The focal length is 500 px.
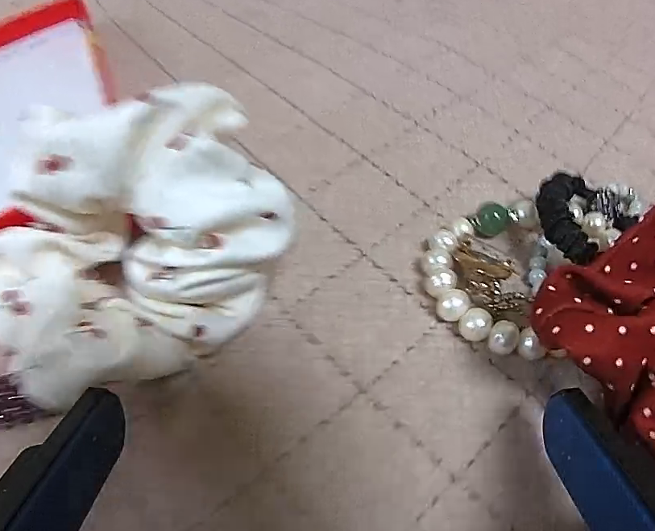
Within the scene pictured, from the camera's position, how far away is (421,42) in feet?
0.90

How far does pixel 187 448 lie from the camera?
12.6 cm

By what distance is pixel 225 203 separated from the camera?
0.12 metres

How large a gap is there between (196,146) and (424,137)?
12.2cm

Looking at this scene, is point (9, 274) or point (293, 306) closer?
point (9, 274)

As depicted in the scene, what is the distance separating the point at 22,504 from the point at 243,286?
83 mm

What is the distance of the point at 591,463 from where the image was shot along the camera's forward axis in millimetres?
81

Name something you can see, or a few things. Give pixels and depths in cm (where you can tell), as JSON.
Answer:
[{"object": "white cherry scrunchie", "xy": [130, 250], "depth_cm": 13.0}, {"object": "pink quilted cushion", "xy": [340, 72], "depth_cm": 25.1}, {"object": "black hair tie", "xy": [561, 217]}, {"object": "pearl bracelet", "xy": [467, 291]}]

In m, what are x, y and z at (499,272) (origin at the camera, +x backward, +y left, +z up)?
(-0.151, -0.055, -0.002)

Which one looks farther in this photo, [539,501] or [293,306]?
[293,306]

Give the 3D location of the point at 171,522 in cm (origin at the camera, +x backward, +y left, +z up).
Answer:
(-11.2, 4.1, -6.7)

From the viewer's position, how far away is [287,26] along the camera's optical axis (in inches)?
11.59

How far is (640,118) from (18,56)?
406 mm

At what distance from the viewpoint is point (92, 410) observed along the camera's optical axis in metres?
0.10

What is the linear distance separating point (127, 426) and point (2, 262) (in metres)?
0.06

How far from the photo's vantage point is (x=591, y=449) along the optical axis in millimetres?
82

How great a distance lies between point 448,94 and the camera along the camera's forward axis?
0.770ft

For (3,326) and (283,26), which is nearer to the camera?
(3,326)
